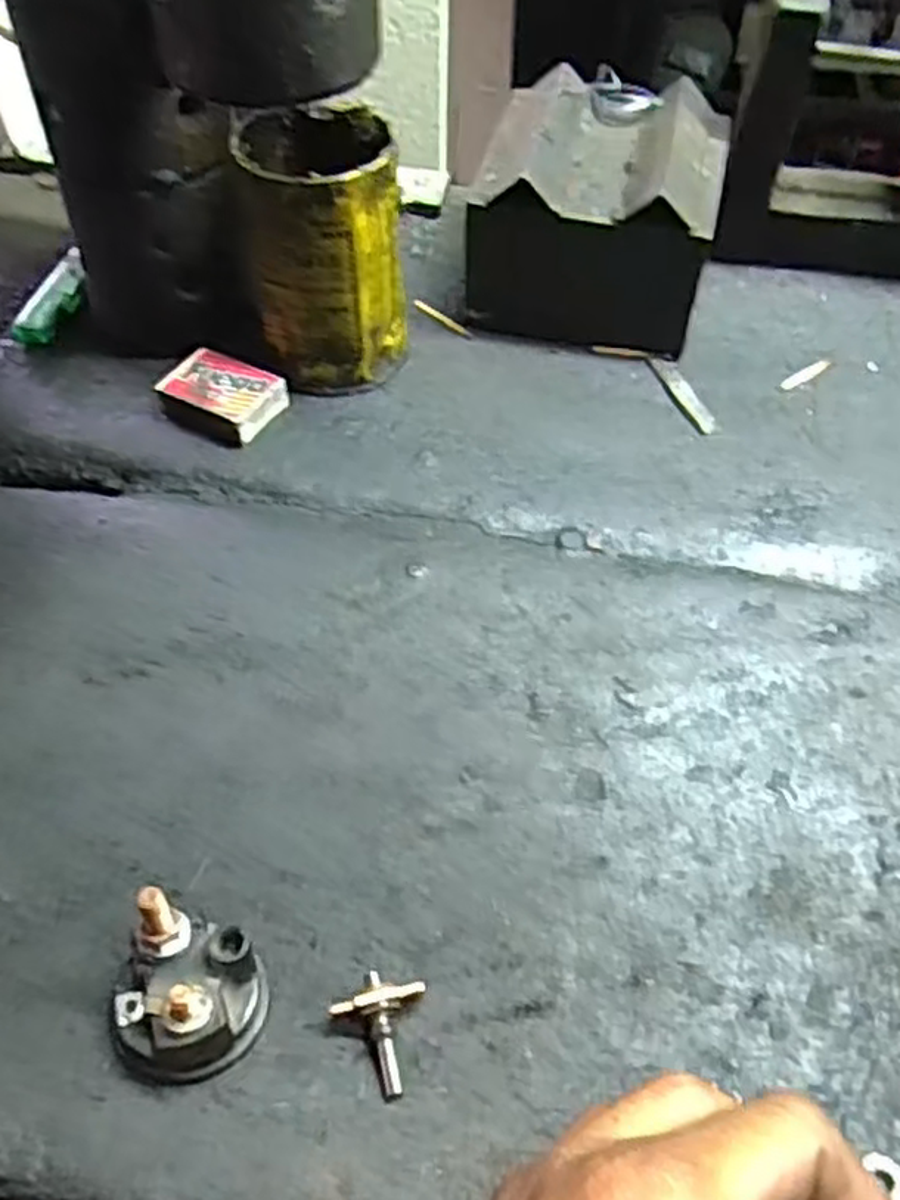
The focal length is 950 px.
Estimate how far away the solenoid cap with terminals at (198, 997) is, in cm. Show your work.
Opposite edges: (158, 887), (158, 1085)
Real size: about 5.9 cm
Size in the image = 1085 - 887 = 198 px
Depth = focal length * real size / size in the image = 950 * 5.9 / 198 = 28.3 cm
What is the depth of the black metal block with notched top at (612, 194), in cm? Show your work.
Opposite edges: (565, 63), (526, 339)
Real size: about 14.9 cm
Size in the image = sqrt((565 - 526)^2 + (339 - 63)^2) = 279 px
Depth = focal length * real size / size in the image = 950 * 14.9 / 279 = 50.7 cm
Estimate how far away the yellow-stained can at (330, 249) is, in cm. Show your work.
Opposite edges: (308, 107), (335, 395)
Real size: about 14.0 cm
Size in the image = sqrt((335 - 308)^2 + (395 - 107)^2) = 289 px
Depth = focal length * real size / size in the image = 950 * 14.0 / 289 = 46.0 cm
